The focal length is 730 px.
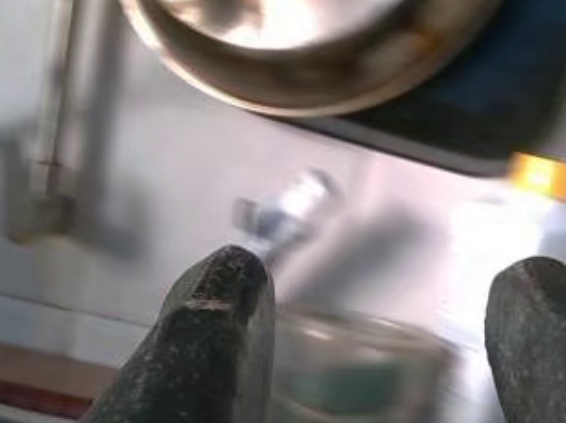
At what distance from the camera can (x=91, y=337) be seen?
21.90 inches

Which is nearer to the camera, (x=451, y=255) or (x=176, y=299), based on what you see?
(x=176, y=299)

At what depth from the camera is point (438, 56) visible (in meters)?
0.460

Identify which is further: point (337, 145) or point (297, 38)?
point (337, 145)

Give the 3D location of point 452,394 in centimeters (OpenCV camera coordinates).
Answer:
(11.1, 12.0, 46.8)

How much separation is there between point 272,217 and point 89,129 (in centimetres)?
16.2

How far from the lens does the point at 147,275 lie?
0.547 meters

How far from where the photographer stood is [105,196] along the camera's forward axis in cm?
53.8

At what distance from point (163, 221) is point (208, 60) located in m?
0.127

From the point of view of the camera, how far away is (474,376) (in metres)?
0.458

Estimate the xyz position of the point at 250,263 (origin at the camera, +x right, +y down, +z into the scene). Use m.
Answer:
(-0.004, 0.007, 0.095)

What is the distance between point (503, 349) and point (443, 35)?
386 mm

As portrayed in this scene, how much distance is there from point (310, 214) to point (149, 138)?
145 millimetres

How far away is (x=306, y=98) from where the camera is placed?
0.486 m

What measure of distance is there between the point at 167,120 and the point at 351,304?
191mm

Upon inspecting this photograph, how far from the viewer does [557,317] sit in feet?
0.260

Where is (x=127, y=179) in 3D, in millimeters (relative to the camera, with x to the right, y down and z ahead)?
(-112, -23, 536)

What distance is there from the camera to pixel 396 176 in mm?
533

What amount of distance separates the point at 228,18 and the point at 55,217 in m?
0.184

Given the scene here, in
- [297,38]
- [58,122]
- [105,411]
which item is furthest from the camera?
[58,122]

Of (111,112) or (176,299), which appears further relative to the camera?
(111,112)

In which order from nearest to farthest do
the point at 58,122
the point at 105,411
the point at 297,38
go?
1. the point at 105,411
2. the point at 297,38
3. the point at 58,122

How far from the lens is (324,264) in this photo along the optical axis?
0.542 meters
